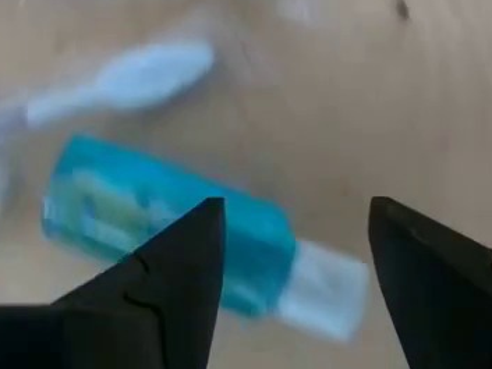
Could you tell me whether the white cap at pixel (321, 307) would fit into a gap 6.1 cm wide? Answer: yes
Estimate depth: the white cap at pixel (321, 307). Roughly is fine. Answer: Depth: 14 cm.
